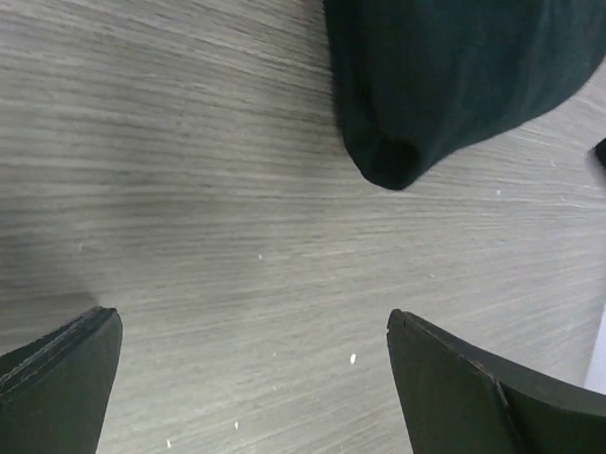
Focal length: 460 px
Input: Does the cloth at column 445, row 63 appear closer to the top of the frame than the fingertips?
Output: Yes.
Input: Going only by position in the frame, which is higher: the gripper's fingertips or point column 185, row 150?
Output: Point column 185, row 150 is higher in the frame.
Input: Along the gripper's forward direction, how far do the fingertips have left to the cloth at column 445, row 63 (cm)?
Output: Something like 8.3 cm.
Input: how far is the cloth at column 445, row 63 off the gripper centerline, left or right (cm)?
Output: Just about 7.1 cm to the right.
